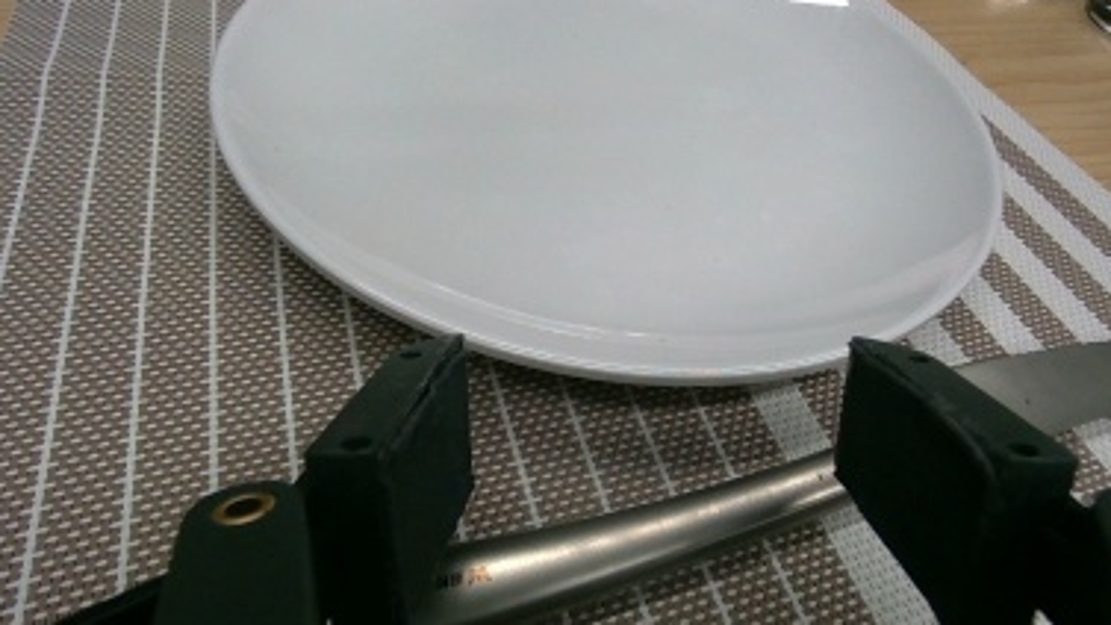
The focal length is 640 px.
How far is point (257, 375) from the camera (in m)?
0.122
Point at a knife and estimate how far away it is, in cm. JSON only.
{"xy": [520, 573], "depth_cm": 9.9}
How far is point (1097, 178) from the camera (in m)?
0.205
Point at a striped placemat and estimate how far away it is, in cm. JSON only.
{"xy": [169, 352], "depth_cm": 12.3}
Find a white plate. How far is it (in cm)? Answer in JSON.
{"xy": [655, 187], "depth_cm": 16.4}
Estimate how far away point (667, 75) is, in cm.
19.7
